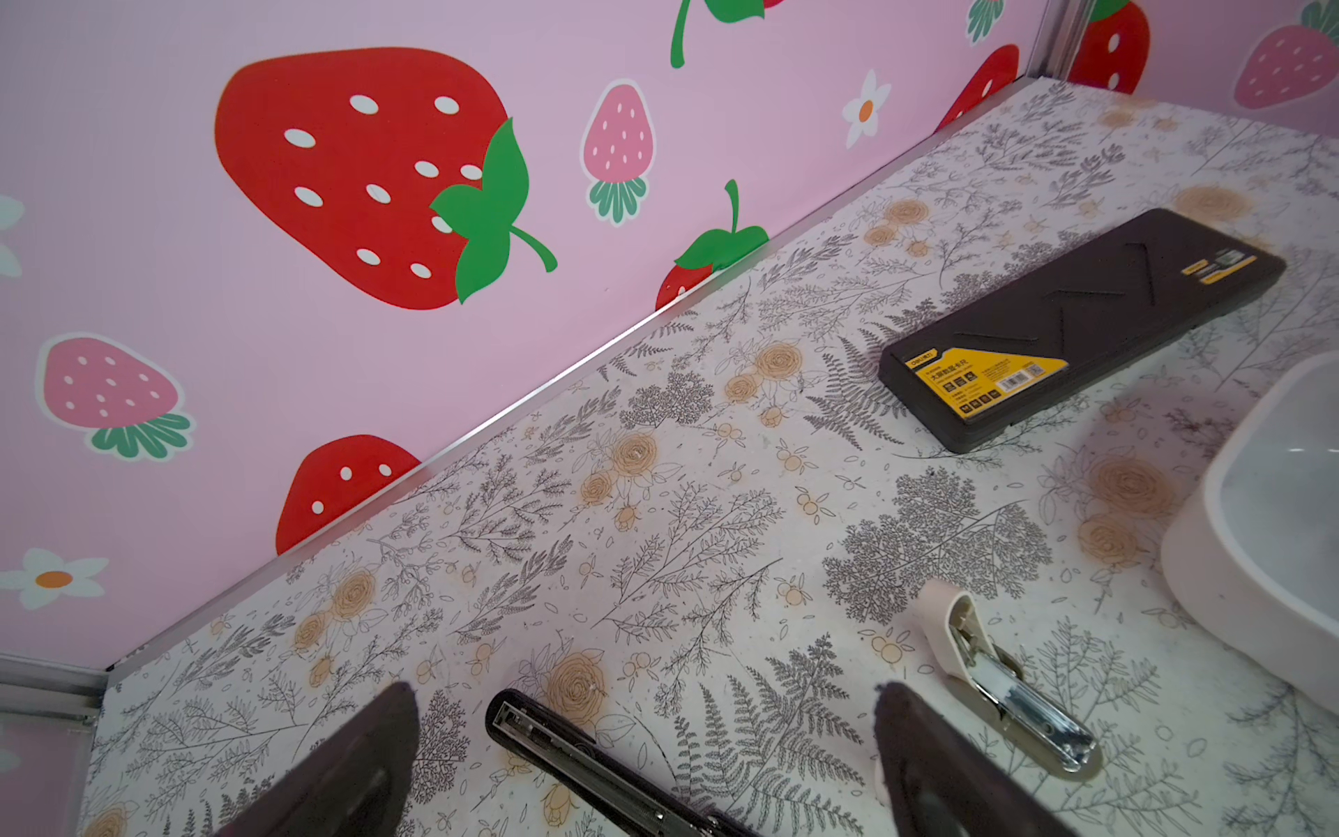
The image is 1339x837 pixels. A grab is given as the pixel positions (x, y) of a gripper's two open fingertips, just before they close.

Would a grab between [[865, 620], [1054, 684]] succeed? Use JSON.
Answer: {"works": true}

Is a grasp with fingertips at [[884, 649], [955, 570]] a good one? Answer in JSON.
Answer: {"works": true}

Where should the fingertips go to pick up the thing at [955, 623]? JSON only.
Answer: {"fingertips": [[931, 693], [998, 599]]}

